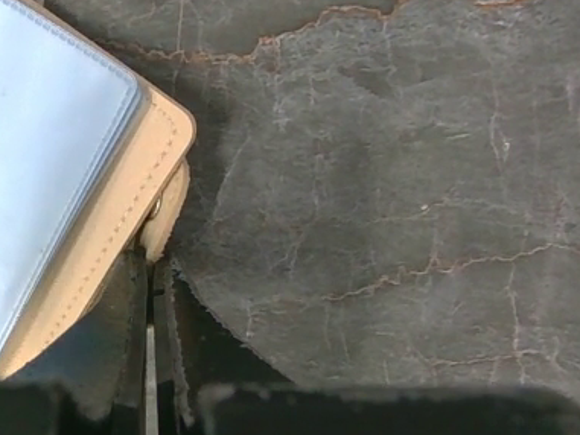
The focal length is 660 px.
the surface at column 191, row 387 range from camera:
3 inches.
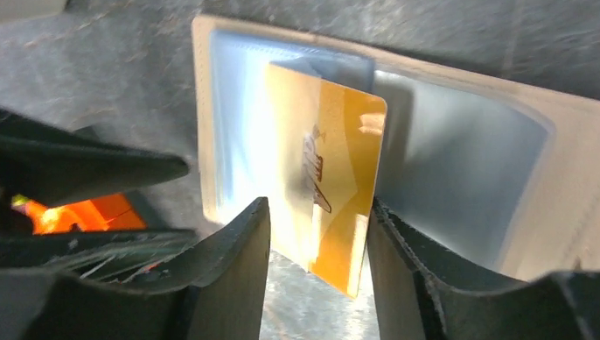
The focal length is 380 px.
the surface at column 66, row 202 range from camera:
8 inches.
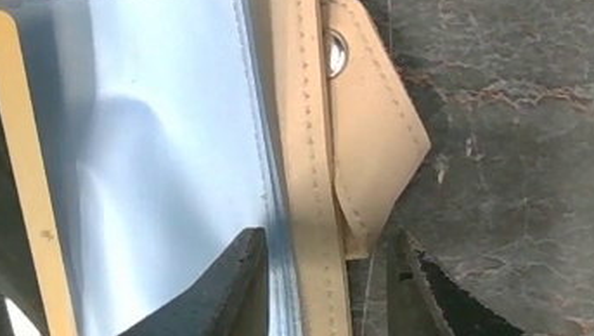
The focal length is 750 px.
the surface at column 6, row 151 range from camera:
5 inches.
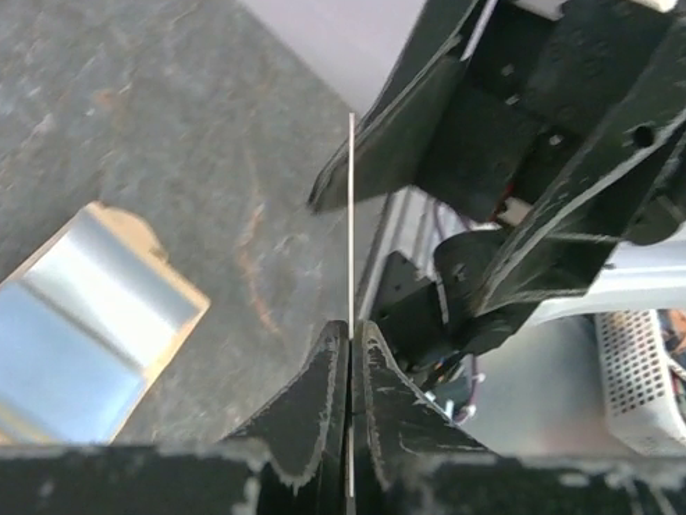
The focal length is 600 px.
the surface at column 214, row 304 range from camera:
17 inches.
